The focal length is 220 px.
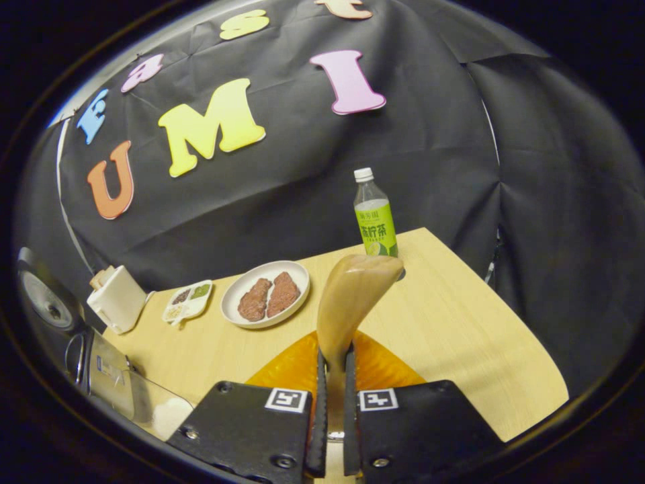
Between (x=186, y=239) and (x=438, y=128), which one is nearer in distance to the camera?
(x=438, y=128)

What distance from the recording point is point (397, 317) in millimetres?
288

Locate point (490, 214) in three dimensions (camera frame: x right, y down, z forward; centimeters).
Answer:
(61.8, -12.2, 61.3)

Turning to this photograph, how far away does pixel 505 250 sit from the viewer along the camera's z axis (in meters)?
0.631

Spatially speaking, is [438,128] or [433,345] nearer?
[433,345]

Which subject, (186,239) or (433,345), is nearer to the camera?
(433,345)

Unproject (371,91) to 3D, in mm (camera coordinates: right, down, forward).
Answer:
(138, -517, 485)

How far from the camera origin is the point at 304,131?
1.772ft

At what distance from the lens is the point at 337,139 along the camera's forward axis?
0.551 metres

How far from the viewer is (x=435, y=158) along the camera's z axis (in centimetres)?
56.0

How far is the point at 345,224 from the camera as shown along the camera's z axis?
656mm

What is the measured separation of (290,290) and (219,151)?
513 millimetres

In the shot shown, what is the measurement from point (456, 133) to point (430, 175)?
0.669ft

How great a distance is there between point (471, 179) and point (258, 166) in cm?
68.7

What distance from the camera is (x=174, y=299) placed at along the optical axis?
50.1 centimetres

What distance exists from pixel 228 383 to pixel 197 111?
0.787 metres

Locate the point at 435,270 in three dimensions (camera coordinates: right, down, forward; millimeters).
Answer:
(206, 59, 353)

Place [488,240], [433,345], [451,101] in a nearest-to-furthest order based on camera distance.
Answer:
[433,345], [451,101], [488,240]

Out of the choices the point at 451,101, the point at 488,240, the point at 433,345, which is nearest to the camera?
the point at 433,345

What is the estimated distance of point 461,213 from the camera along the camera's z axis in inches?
24.49

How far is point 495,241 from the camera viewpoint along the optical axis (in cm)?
66.5

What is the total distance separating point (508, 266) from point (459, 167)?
0.510m

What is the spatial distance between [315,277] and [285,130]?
0.467 metres
